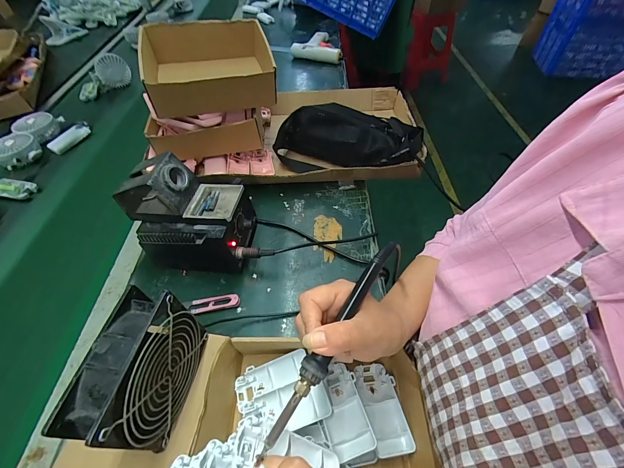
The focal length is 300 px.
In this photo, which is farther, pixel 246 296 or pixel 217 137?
pixel 217 137

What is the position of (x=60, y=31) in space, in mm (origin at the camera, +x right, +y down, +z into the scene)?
(-1027, -826, 1232)

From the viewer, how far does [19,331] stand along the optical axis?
0.470 m

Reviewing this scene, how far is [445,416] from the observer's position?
242 mm

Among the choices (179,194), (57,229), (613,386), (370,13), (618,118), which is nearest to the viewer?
(613,386)

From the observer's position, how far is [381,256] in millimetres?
282

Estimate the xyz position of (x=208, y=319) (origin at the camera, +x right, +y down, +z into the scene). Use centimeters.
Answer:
(-14.9, 12.4, 43.7)

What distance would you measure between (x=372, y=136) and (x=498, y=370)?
0.465 meters

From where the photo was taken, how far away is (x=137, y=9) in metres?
1.505

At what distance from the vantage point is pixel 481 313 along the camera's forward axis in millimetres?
238

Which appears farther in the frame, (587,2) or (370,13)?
(587,2)

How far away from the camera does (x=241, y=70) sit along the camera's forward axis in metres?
0.641

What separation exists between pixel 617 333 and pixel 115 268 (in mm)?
591

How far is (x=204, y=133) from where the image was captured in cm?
56.0

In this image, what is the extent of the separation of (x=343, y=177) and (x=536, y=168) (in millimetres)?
393

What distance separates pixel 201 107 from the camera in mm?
534

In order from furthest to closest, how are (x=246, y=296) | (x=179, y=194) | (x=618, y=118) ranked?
(x=246, y=296), (x=179, y=194), (x=618, y=118)

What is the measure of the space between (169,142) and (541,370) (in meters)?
0.622

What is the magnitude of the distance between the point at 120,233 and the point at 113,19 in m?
1.406

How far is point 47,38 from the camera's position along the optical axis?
124.7cm

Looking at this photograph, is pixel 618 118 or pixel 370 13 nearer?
pixel 618 118

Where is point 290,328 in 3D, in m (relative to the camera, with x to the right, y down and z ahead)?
(-0.031, 0.132, 0.424)

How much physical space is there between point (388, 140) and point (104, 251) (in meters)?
0.548
